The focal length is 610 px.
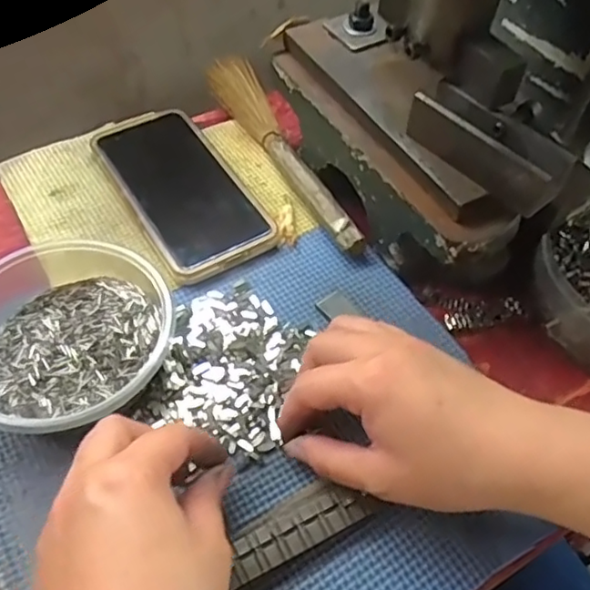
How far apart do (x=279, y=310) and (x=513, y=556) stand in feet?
0.61

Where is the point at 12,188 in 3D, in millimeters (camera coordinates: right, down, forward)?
(-203, -76, 440)

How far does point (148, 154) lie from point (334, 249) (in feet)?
0.50

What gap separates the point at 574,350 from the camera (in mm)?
375

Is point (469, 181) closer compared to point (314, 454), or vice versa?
point (314, 454)

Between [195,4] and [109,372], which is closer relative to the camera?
[109,372]

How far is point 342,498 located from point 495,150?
197mm

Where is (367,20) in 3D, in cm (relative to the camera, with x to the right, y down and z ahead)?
(5.0, -18.9, 42.2)

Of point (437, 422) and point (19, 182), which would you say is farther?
point (19, 182)

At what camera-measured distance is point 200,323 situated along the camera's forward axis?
14.44 inches

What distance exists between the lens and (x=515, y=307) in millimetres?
387

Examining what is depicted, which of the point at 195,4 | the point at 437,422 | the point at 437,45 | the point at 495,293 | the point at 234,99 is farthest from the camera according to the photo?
the point at 195,4

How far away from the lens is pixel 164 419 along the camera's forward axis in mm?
331

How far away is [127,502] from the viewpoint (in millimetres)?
224

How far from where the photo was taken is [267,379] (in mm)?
346

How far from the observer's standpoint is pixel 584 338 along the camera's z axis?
369 mm

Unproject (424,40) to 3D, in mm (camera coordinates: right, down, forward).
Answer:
(73, -143, 345)

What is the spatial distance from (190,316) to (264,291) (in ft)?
0.16

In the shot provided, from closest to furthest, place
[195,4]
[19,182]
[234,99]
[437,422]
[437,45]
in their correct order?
[437,422] < [437,45] < [19,182] < [234,99] < [195,4]

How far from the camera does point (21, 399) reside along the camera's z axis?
314 mm

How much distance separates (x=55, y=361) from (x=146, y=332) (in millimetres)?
49

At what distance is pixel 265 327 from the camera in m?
0.37

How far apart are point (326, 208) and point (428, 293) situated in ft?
0.29
